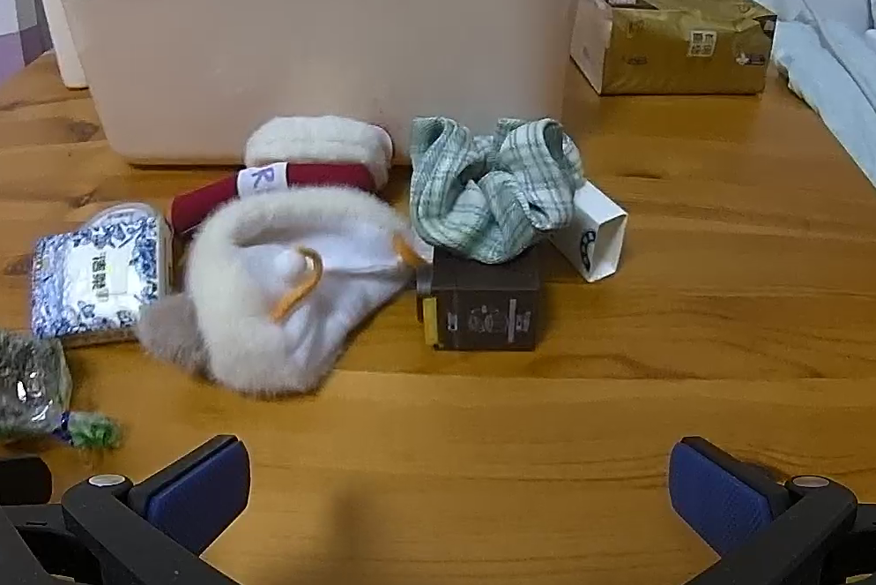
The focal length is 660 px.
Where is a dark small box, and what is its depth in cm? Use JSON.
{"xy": [471, 303], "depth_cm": 23.6}
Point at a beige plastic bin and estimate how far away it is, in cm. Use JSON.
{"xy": [388, 17], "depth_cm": 28.1}
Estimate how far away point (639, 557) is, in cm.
18.4
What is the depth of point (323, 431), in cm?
22.1
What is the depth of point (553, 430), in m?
0.222
